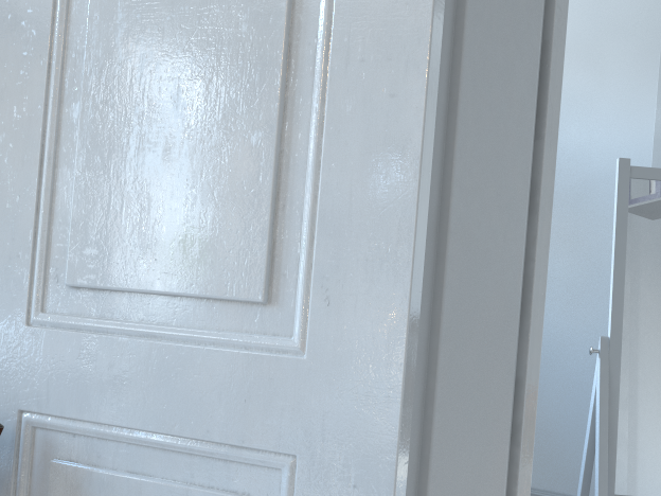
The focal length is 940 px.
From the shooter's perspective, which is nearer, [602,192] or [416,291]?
[416,291]

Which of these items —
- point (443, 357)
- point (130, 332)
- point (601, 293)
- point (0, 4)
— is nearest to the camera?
point (443, 357)

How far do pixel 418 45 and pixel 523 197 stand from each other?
1.00ft

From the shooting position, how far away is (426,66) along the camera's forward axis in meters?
1.03

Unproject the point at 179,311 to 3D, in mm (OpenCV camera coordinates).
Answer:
(-185, 78, 1153)

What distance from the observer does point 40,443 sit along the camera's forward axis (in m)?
1.23

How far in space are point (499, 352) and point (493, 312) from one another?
58 millimetres

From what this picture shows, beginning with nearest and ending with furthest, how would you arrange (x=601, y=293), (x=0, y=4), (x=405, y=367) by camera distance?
(x=405, y=367)
(x=0, y=4)
(x=601, y=293)

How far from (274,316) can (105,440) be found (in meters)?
0.29

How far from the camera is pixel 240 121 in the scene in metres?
1.13

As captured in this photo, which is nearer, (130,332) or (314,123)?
(314,123)

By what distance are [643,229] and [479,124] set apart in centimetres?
214

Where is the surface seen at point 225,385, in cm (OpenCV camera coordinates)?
(-12, 16, 111)

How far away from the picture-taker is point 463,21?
1094mm

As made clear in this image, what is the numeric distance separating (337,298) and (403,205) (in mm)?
128

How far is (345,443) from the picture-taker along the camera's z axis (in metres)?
1.03

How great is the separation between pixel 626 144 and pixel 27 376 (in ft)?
10.9

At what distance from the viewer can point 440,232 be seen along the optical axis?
1.09 m

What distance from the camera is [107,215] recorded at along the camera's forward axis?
3.95 ft

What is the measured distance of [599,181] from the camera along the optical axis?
4.11 metres

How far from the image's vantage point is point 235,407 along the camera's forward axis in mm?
1097

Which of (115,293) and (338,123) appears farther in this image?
(115,293)

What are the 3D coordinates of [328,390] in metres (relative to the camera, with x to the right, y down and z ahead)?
(0.00, 0.16, 1.04)
